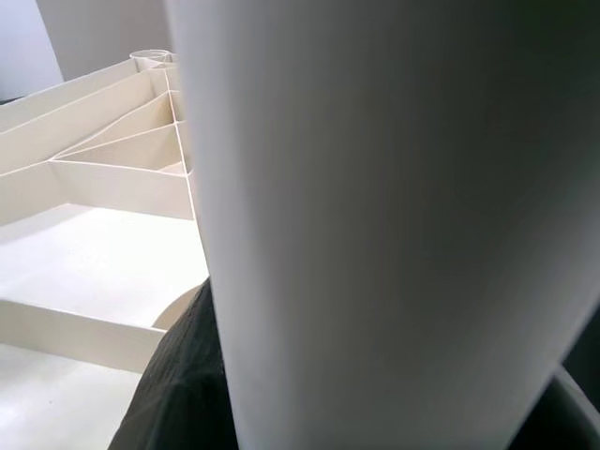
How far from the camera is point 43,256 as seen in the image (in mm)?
235

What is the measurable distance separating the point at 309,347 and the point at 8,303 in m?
0.18

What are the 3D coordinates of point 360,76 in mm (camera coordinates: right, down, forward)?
(6, -15, 39)

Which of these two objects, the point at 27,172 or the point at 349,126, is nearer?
the point at 349,126

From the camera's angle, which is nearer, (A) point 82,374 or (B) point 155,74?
(A) point 82,374

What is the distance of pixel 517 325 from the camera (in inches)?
2.15

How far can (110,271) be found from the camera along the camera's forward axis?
0.23 m

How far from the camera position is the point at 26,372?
0.18 meters

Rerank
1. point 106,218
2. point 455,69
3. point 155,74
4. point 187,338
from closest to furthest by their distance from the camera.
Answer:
point 455,69 < point 187,338 < point 106,218 < point 155,74

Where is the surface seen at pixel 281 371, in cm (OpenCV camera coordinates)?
(-0.3, 2.4, 5.9)

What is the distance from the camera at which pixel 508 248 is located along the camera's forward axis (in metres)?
0.05

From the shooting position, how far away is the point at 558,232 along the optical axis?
1.93 inches

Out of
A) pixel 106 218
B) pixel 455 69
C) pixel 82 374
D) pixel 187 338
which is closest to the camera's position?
pixel 455 69

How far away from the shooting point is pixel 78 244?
248 millimetres

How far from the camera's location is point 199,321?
0.07m

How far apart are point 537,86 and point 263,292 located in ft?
0.14

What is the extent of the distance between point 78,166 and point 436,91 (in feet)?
0.98

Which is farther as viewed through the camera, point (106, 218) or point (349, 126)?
point (106, 218)

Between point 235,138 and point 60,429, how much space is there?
16.8 centimetres

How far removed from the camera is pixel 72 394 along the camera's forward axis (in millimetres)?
166

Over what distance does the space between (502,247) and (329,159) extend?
2.5 cm

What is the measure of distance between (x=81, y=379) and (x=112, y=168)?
0.512 feet

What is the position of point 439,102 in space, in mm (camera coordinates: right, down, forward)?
(15, -12, 40)
